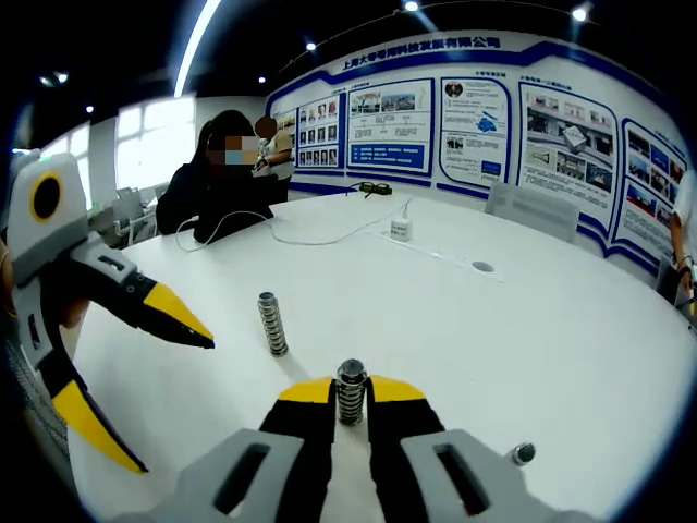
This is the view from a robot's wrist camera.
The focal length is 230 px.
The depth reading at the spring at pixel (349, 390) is 105 millimetres.
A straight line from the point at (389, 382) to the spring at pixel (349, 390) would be 25 millimetres long.
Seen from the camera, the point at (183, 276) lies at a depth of 292 millimetres.
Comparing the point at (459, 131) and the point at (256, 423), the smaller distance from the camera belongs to the point at (256, 423).
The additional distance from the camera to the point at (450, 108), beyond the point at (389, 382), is 1503 millimetres.
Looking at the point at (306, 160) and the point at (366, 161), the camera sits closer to the point at (366, 161).
